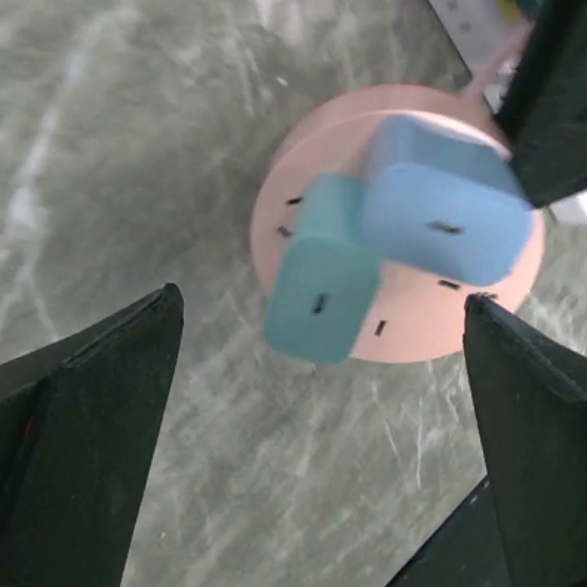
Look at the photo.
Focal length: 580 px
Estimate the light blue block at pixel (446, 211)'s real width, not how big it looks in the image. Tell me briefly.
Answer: About 0.04 m, judging by the image.
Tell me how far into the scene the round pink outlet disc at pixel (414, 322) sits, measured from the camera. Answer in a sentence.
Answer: Its depth is about 0.19 m.
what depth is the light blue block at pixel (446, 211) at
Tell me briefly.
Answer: Approximately 0.15 m.
